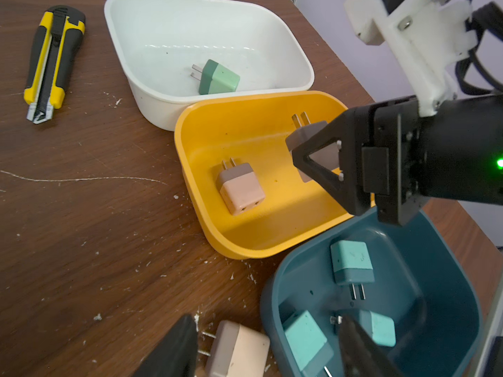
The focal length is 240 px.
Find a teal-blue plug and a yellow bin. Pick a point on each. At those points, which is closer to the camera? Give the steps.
Teal-blue plug: at (352, 263), depth: about 27.6 cm
Yellow bin: at (241, 128), depth: about 30.6 cm
Depths: 27.6 < 30.6
Answer: teal-blue plug
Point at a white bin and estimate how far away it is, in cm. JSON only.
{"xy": [171, 31], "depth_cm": 33.3}
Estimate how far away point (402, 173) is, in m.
0.137
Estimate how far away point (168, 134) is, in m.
0.291
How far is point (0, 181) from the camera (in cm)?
21.2
